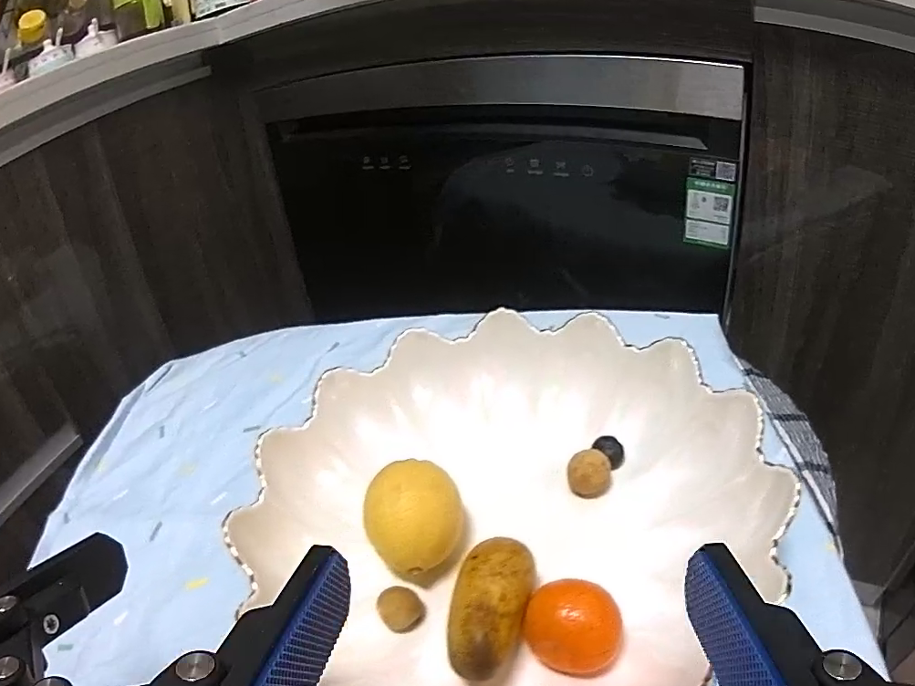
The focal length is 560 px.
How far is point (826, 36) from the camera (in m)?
0.322
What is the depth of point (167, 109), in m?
0.519
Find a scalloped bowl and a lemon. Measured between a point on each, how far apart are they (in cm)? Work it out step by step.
Scalloped bowl: pixel (500, 404), depth ≈ 36.8 cm
Lemon: pixel (414, 507), depth ≈ 27.0 cm
Difference across the image ≈ 6.4 cm
Depth difference = 36.8 − 27.0 = 9.8 cm
Distance = √(difference across the image² + depth difference²) = √(6.4² + 9.8²) = 11.7 cm
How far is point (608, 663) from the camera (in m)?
0.227
